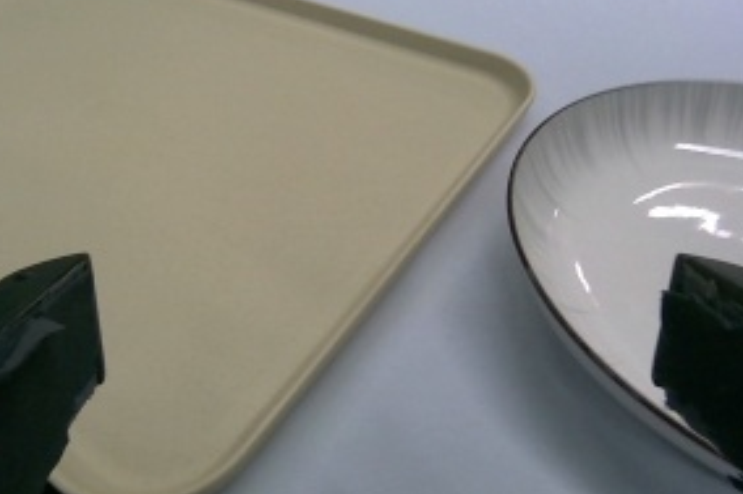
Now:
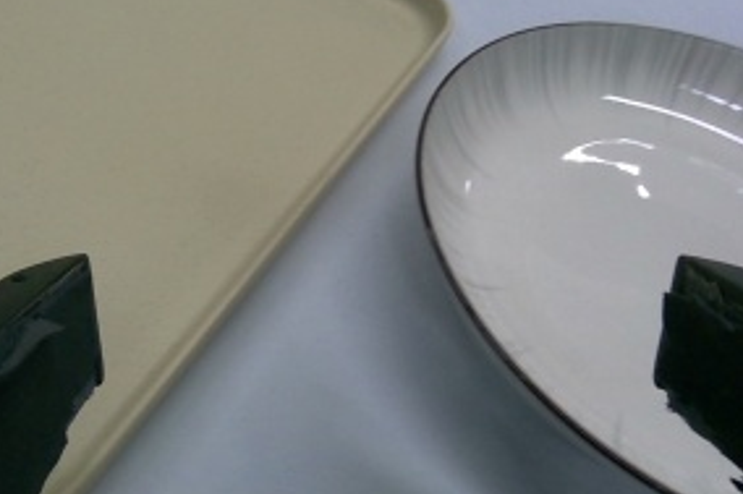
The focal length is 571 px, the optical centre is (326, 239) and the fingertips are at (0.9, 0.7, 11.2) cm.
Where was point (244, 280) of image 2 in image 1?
[364, 306]
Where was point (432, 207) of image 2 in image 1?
[525, 242]
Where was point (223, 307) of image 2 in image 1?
[348, 327]
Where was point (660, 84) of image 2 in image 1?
[740, 132]
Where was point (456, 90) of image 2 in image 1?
[540, 145]
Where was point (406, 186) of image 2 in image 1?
[501, 228]
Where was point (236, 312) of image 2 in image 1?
[357, 333]
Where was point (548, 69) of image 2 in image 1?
[626, 124]
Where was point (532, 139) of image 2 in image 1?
[615, 187]
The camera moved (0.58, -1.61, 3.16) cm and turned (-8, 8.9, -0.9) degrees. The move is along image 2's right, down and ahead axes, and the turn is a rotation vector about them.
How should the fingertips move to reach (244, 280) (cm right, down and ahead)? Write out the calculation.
Match in image 1: (364, 306)
Lens distortion: small
Corrected for the turn = (364, 306) rotated by (8, -8.9, 0.9) degrees = (275, 226)
Disparity in y = 226 - 280 = -54 px
Pixels from centre = 226 - 239 = -13 px
Depth = (focal length * move down - pixels from centre * move ahead) / disparity = (571 * (-1.61) - (-13) * 3.16) / (-54) = (-919.31 - (-41.08)) / (-54) = -878.23 / (-54) = 16.3 cm
Right of the camera = (x - centre x) * depth / focal length = (244 - 326) * 16.3 / 571 = -2.3 cm
Down from the camera = (y - centre y) * depth / focal length = (280 - 239) * 16.3 / 571 = 1.2 cm
From the fingertips = (right, down, depth) - fingertips = (-2.3, 1.2, 16.3) - (0.9, 0.7, 11.2) = (-3.2, 0.5, 5.1) cm
Between the fingers? no
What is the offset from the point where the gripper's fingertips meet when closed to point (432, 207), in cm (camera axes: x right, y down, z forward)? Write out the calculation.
Match in image 1: (525, 242)
Lens distortion: small
Corrected for the turn = (525, 242) rotated by (8, -8.9, 0.9) degrees = (432, 166)
Disparity in y = 166 - 207 = -41 px
Pixels from centre = 166 - 239 = -73 px
Depth = (focal length * move down - pixels from centre * move ahead) / disparity = (571 * (-1.61) - (-73) * 3.16) / (-41) = (-919.31 - (-230.68)) / (-41) = -688.63 / (-41) = 16.8 cm
Right of the camera = (x - centre x) * depth / focal length = (432 - 326) * 16.8 / 571 = 3.1 cm
Down from the camera = (y - centre y) * depth / focal length = (207 - 239) * 16.8 / 571 = -0.9 cm
From the fingertips = (right, down, depth) - fingertips = (3.1, -0.9, 16.8) - (0.9, 0.7, 11.2) = (2.2, -1.6, 5.6) cm
Between the fingers? no
